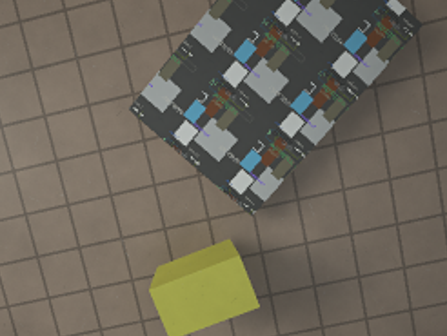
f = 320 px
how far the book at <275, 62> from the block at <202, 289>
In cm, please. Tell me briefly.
Best guess: 21.0 cm.
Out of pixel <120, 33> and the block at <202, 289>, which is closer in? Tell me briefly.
Should be the block at <202, 289>.
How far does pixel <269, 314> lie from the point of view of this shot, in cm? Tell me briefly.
Roughly 32.3 cm from the viewpoint.
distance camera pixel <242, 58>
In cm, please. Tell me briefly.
Around 30.7 cm.
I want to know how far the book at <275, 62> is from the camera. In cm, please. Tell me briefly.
Around 31.0 cm.
